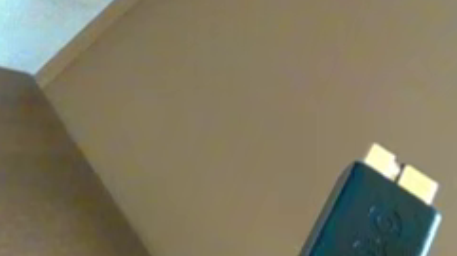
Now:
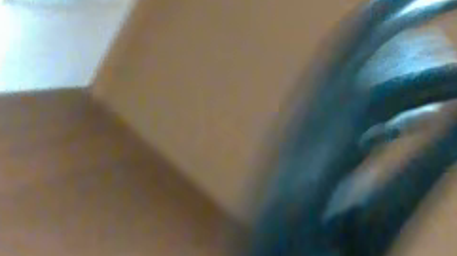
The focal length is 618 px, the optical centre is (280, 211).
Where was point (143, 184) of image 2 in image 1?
[60, 186]
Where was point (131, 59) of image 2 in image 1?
[86, 61]
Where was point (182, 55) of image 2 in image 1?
[138, 73]
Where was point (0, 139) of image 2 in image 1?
out of view
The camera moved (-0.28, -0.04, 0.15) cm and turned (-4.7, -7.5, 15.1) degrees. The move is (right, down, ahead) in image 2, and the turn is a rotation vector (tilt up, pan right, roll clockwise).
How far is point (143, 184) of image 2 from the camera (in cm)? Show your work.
Same point in image 1: (60, 186)
Lens distortion: small
Corrected for the turn = (60, 186) rotated by (4.7, 7.5, -15.1) degrees = (141, 183)
Shift in x = 141 - 143 = -2 px, too small to triangulate
Depth ≈ 81.9 cm
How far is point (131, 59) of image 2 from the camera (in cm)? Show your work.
Same point in image 1: (86, 61)
Lens distortion: small
Corrected for the turn = (86, 61) rotated by (4.7, 7.5, -15.1) degrees = (130, 58)
Shift in x = 130 - 131 = -1 px, too small to triangulate
Depth ≈ 92.0 cm
